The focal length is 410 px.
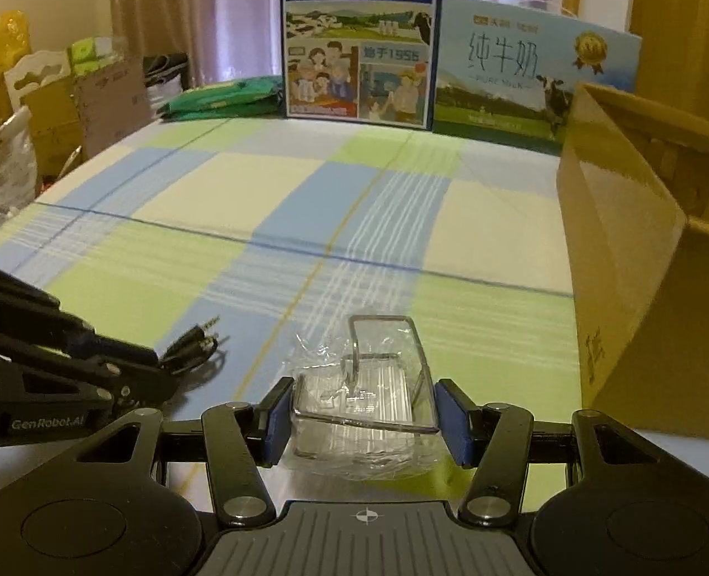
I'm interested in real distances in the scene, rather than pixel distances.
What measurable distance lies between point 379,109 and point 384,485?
0.508m

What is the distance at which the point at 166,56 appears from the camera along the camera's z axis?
126.0cm

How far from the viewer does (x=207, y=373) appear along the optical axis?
22.7 centimetres

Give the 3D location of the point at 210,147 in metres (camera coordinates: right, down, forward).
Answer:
(-0.190, -0.184, 0.504)

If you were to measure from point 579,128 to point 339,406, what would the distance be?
0.344 metres

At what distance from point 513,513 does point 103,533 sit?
0.062 meters

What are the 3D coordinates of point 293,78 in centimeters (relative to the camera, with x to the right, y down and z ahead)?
(-8.9, -30.3, 54.4)

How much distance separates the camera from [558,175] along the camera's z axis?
421 millimetres

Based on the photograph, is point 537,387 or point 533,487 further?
point 537,387

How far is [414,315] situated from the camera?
0.882 feet

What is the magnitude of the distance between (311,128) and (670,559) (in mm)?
584

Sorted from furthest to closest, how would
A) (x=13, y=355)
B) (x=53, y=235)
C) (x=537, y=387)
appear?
(x=53, y=235) > (x=537, y=387) > (x=13, y=355)

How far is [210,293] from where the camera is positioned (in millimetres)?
284

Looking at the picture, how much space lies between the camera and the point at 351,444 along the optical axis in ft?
0.405

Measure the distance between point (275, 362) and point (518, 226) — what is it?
250mm

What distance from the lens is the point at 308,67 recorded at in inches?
20.84

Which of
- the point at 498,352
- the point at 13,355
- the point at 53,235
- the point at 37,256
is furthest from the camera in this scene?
the point at 53,235

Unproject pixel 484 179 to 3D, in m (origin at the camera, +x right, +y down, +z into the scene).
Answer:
(0.143, -0.120, 0.433)

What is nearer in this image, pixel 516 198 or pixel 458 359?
pixel 458 359

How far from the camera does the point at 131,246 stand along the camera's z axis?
0.331 meters

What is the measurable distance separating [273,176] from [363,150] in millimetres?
121

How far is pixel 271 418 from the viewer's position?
0.106m

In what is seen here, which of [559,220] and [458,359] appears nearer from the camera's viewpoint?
[458,359]
